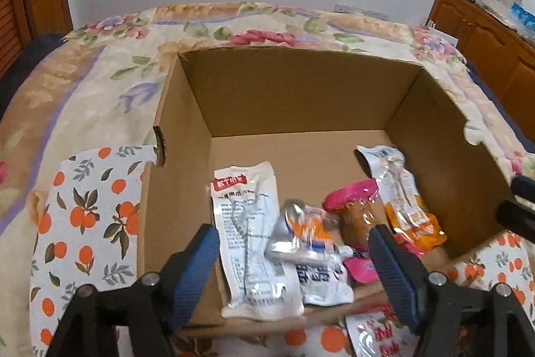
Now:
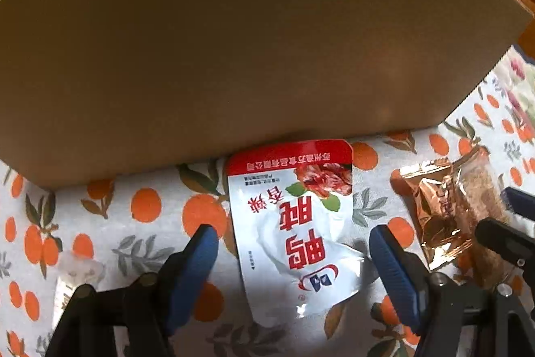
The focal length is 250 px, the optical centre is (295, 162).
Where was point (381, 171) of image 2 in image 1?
hidden
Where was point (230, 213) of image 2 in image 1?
[347, 335]
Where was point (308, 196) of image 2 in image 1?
[388, 323]
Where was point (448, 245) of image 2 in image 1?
hidden
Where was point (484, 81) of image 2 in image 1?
hidden
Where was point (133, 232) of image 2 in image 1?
[289, 353]
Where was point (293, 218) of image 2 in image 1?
[382, 335]
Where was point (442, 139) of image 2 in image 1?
[455, 269]
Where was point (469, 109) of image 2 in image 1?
hidden
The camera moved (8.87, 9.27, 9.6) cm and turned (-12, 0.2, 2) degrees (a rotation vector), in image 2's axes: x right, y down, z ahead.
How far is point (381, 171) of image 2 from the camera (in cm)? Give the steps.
Match in image 1: hidden, so can't triangulate
Depth by eye ≈ 15.3 cm
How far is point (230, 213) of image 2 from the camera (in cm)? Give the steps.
Match in image 1: (347, 335)
Lens distortion: too large to triangulate
Depth by eye ≈ 12.8 cm
